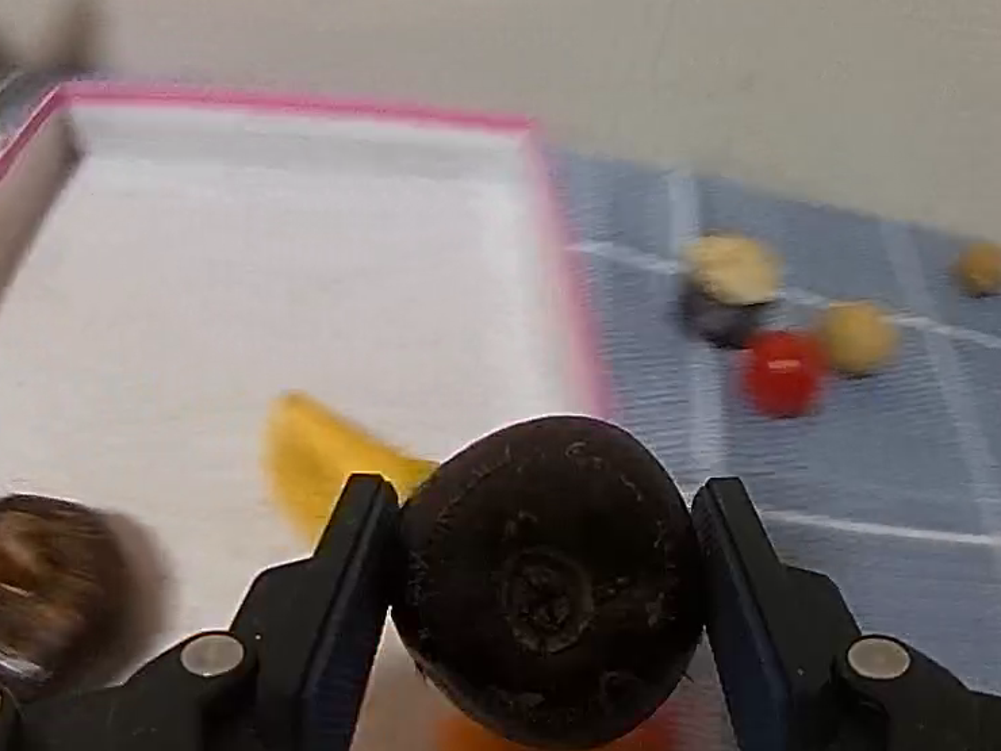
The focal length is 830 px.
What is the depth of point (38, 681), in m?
0.129
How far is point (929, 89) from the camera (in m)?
0.341
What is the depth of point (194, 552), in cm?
17.9
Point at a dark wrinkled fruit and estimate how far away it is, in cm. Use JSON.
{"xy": [551, 601], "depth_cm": 10.1}
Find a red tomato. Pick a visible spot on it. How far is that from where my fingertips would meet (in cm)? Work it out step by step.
Where the fingertips would meet: pixel (541, 493), depth ≈ 13.1 cm
Red tomato: pixel (785, 363), depth ≈ 24.4 cm
Forward = object depth − fingertip depth = 24.4 − 13.1 = 11.3 cm
Right of the fingertips ≈ 7.3 cm
Down from the fingertips ≈ -0.9 cm
Total distance = √(forward² + right² + down²) = √(11.3² + 7.3² + (-0.9)²) = 13.5 cm
